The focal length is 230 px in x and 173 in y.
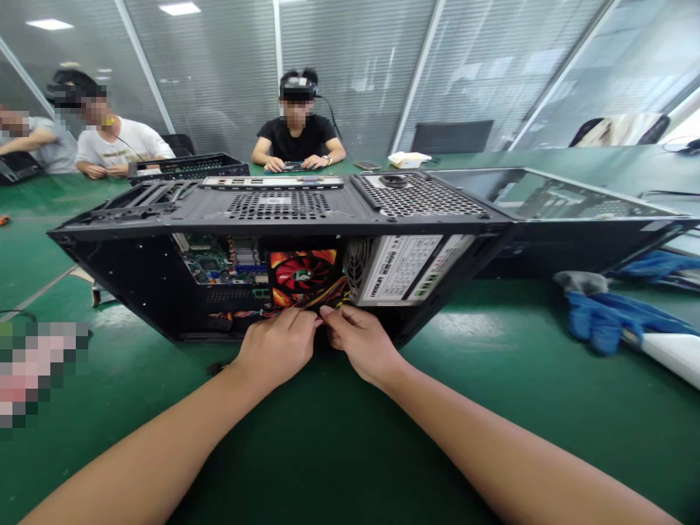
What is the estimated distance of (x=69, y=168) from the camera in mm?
1152

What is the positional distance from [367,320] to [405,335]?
6.7 centimetres

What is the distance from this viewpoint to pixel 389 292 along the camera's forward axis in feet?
0.857

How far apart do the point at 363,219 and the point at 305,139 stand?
59.22 inches

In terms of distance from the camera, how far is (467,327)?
0.434 m

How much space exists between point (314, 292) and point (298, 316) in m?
0.102

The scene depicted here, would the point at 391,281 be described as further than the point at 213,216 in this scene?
Yes

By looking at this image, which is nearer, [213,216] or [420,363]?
[213,216]

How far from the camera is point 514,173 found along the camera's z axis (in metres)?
0.762

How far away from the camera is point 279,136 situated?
1.286 m

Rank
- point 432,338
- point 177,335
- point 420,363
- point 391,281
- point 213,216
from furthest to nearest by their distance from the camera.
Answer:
point 432,338 → point 420,363 → point 177,335 → point 391,281 → point 213,216

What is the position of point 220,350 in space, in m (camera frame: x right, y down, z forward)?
(-0.185, 0.172, 0.291)

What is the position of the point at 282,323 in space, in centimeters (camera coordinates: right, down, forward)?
(-7.4, 9.1, 24.6)

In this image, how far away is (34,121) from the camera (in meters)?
0.933

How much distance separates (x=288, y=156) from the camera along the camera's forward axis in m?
1.383

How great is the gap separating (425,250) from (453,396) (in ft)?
0.629

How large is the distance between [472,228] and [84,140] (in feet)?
6.529

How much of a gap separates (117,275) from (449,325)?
479 mm

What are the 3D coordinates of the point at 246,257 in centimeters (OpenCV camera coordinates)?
(-15.3, -1.1, 31.8)

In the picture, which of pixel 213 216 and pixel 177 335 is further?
pixel 177 335

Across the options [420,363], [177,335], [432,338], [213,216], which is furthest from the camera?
[432,338]

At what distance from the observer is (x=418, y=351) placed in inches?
14.70

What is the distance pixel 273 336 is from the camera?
22.9cm
